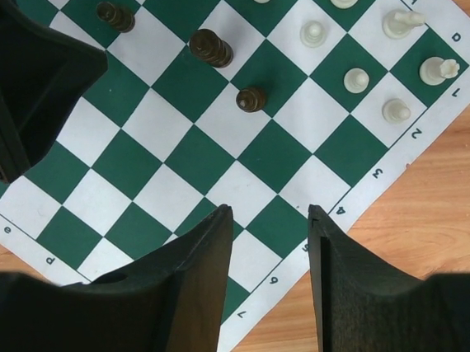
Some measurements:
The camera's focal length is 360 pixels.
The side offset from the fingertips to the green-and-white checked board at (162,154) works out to 0.079 metres left.
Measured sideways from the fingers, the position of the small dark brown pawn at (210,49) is 0.034 metres left.
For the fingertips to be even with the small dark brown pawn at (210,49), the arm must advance 0.089 metres.
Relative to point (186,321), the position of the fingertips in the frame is higher.
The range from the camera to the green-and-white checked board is 0.248 metres.
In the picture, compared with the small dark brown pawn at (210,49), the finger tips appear lower.
